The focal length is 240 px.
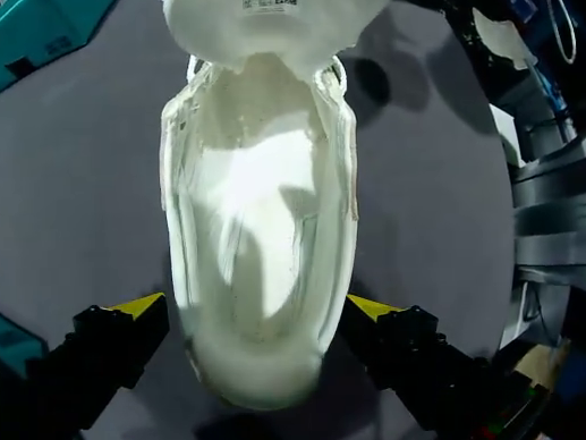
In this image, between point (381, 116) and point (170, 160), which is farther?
point (381, 116)

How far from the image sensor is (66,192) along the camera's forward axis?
157 millimetres

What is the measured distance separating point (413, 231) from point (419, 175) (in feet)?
0.183

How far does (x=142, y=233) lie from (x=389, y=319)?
184 mm

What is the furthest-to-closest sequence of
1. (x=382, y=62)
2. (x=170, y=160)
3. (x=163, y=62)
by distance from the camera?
1. (x=382, y=62)
2. (x=163, y=62)
3. (x=170, y=160)

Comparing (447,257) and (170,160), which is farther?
(447,257)

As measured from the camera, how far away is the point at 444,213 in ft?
0.691

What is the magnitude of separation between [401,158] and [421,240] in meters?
0.079

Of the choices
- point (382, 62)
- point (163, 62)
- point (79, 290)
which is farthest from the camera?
point (382, 62)

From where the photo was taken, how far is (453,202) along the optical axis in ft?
0.702

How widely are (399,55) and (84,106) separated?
37.8 cm

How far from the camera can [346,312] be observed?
0.340ft

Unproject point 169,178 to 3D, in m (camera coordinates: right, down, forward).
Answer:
(-0.050, -0.017, 0.088)

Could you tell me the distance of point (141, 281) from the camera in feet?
0.540

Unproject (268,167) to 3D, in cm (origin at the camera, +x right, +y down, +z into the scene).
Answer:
(-1.7, -3.7, 16.6)

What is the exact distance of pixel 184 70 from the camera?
7.32 inches

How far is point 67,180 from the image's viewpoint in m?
0.158

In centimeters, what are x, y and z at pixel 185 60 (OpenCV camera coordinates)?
(-10.5, -16.3, 18.7)

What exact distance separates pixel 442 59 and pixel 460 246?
0.862 feet

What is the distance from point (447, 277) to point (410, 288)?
5.0 cm

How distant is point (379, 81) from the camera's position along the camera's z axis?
0.215 meters

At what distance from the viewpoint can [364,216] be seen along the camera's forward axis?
197mm

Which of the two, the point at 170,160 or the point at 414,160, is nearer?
the point at 170,160
